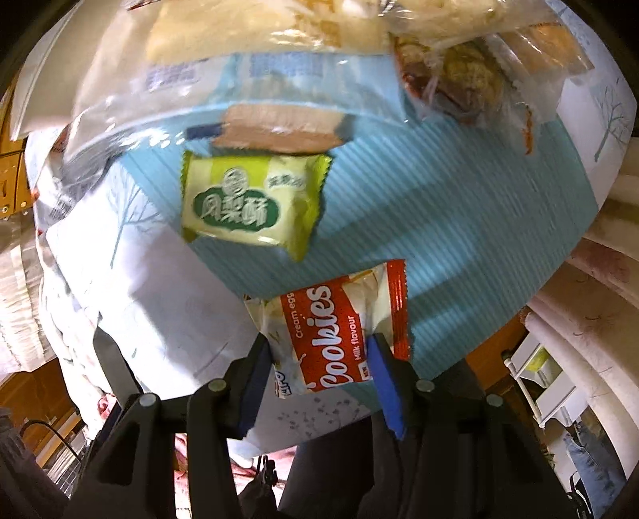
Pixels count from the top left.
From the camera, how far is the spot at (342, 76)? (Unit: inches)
3.6in, roughly.

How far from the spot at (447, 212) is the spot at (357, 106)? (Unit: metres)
The distance is about 0.069m.

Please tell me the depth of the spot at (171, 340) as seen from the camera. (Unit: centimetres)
17.2cm.

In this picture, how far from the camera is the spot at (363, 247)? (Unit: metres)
I'd say 0.123m.

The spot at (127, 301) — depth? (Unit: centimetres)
That's 16.9cm.

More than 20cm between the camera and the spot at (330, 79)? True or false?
False

